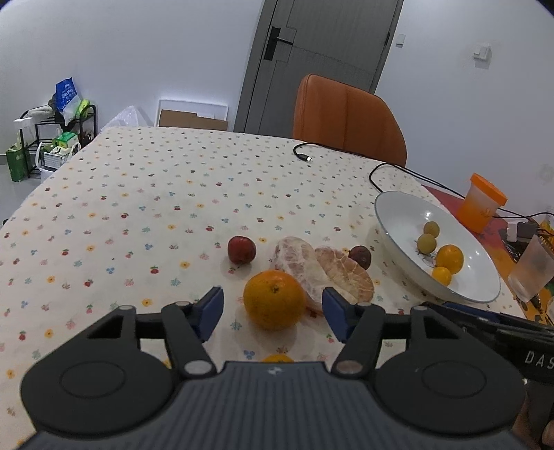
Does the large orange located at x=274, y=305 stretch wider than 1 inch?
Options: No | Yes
Yes
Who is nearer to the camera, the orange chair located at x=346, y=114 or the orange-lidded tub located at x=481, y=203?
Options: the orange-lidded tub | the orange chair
the orange-lidded tub
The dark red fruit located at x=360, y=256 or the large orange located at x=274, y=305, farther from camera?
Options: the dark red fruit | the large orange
the dark red fruit
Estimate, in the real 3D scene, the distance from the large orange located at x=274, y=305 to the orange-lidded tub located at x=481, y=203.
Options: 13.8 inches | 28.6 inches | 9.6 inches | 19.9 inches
19.9 inches
